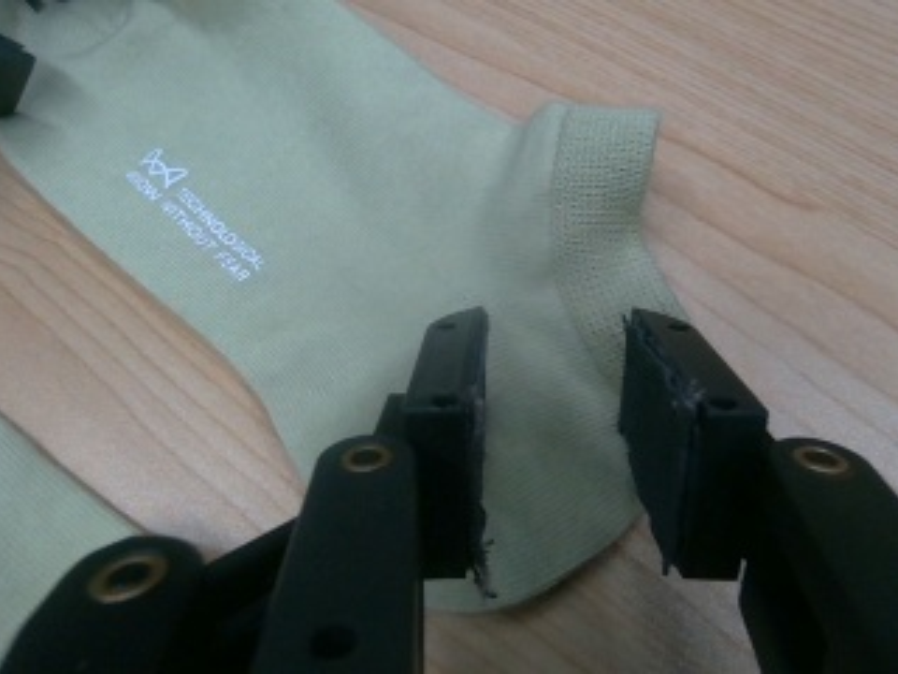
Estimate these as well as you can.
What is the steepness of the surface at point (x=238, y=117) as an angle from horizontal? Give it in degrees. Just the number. 1
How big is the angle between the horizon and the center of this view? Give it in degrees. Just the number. 66
